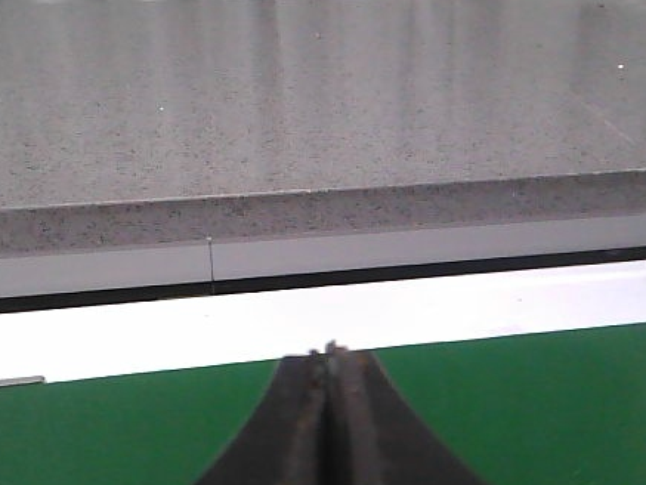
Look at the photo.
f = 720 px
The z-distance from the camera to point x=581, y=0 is 1096 millimetres.
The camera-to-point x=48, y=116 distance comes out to 688 millimetres.
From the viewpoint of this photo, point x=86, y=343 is 554 millimetres away.
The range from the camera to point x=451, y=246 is 623 millimetres.
